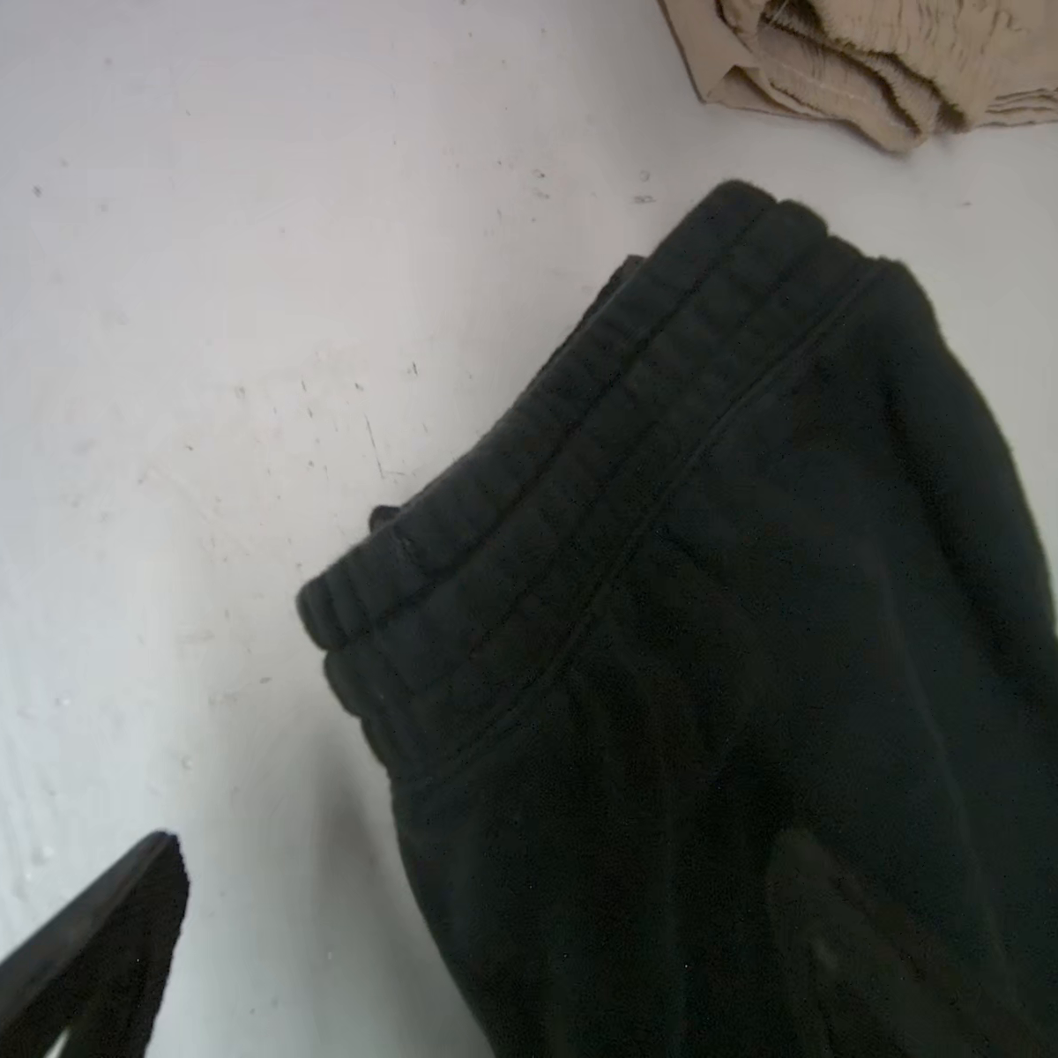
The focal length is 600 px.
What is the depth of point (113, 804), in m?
0.136
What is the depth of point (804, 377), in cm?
14.9
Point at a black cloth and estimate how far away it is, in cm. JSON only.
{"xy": [785, 457], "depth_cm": 15.1}
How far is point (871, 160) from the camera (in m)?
0.291
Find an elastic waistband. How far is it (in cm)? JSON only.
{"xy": [443, 611], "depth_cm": 12.0}
